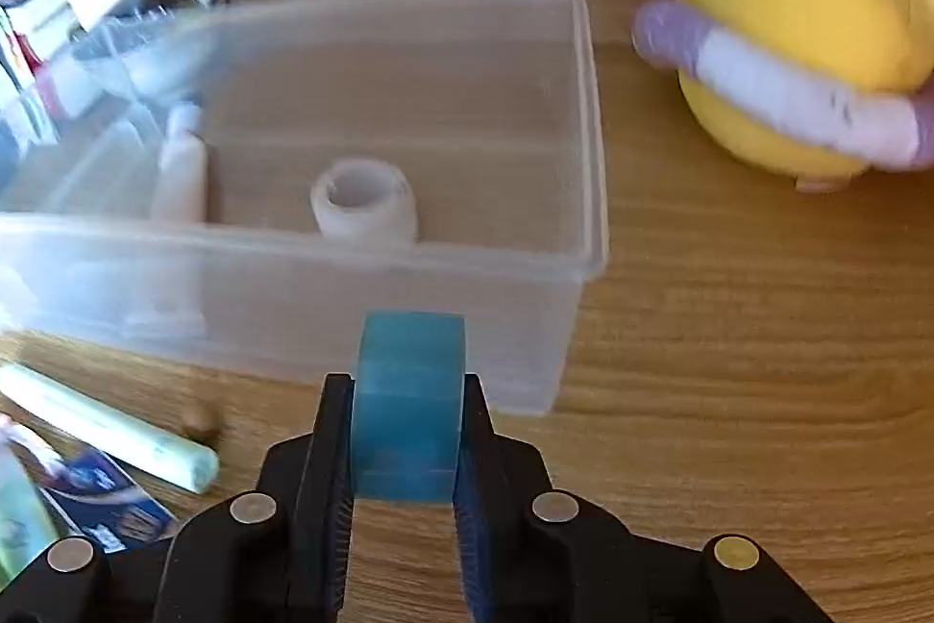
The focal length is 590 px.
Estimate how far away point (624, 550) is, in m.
0.06
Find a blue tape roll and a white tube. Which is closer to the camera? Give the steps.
Blue tape roll: pixel (407, 398), depth ≈ 9.5 cm
White tube: pixel (162, 454), depth ≈ 16.9 cm
Comparison: 9.5 < 16.9
Answer: blue tape roll
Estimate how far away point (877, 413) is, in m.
0.15
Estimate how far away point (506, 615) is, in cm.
6.3
